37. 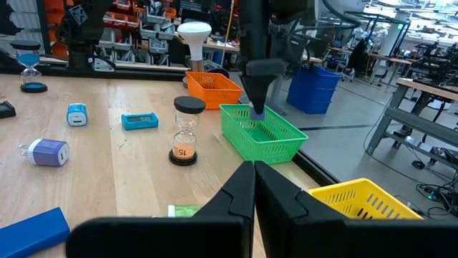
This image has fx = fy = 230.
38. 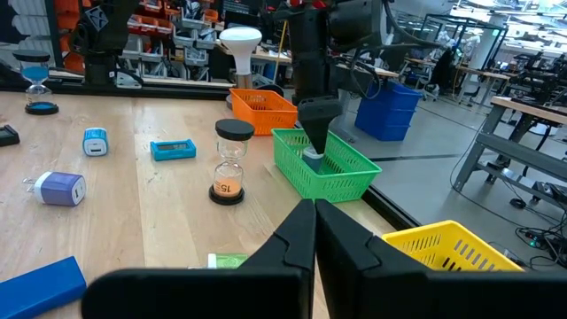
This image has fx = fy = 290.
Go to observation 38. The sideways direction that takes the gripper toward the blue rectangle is left.
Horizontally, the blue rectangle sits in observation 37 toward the left.
